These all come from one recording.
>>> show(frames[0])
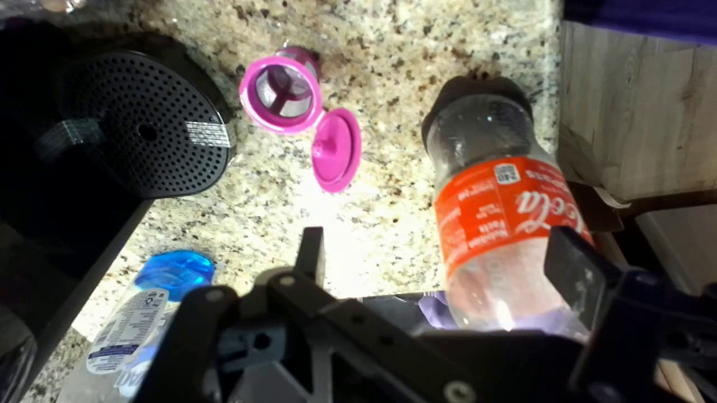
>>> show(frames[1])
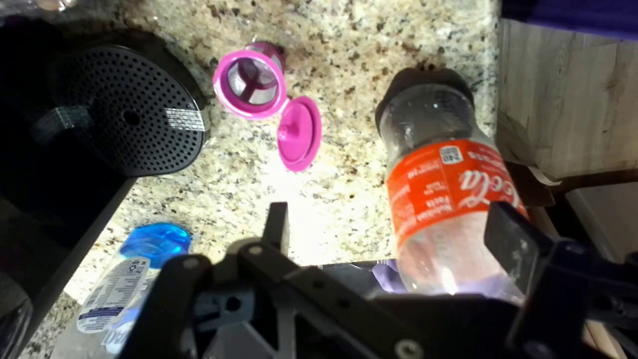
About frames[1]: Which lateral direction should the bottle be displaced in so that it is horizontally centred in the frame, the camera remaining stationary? right
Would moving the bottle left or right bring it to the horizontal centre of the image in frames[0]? right
